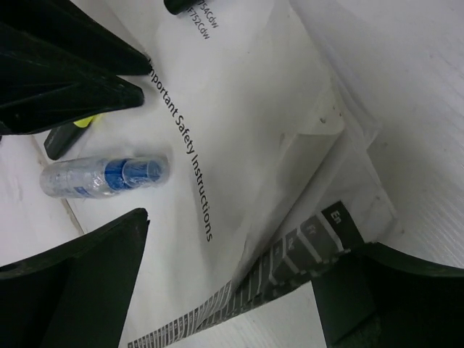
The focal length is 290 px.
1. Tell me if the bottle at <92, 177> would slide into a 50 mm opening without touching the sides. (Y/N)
Y
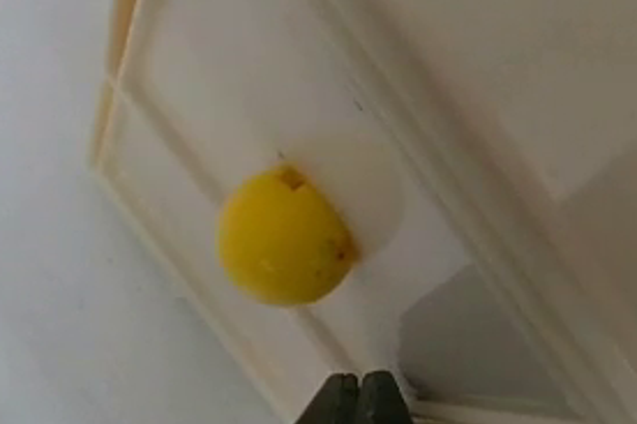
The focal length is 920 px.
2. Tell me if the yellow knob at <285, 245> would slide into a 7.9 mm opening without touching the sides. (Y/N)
N
